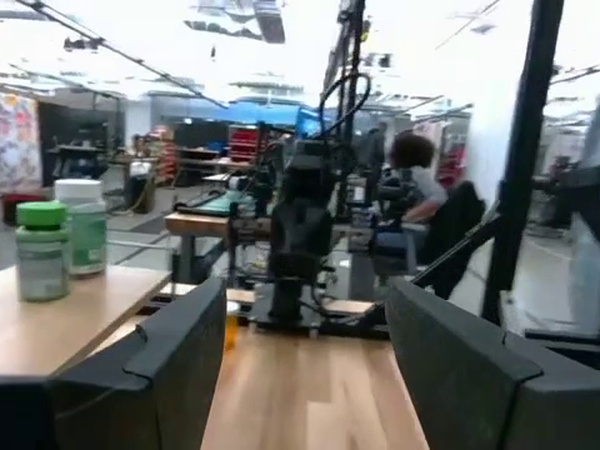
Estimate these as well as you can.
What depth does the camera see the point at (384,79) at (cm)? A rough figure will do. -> 510 centimeters
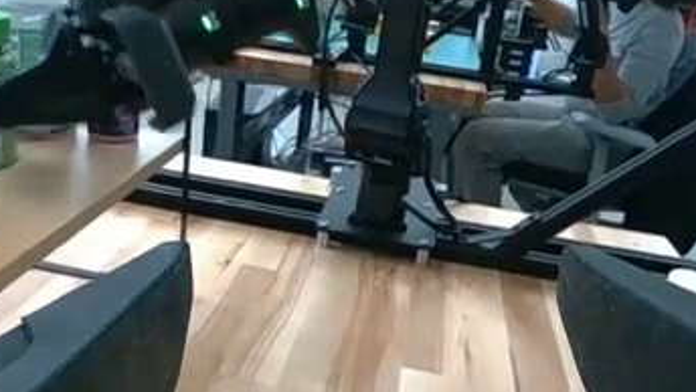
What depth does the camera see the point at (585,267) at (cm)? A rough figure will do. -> 10 centimeters
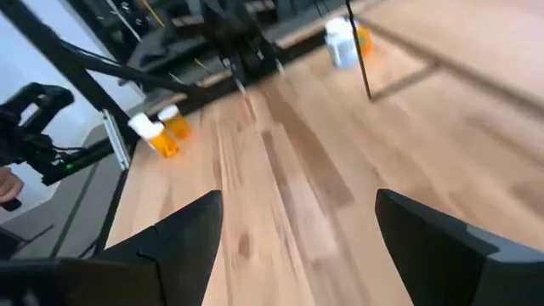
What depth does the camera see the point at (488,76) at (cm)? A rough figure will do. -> 19 centimeters
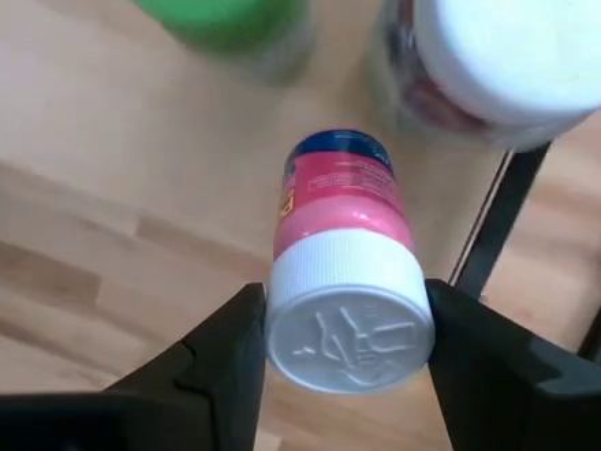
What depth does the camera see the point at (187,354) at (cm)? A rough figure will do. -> 7 centimeters
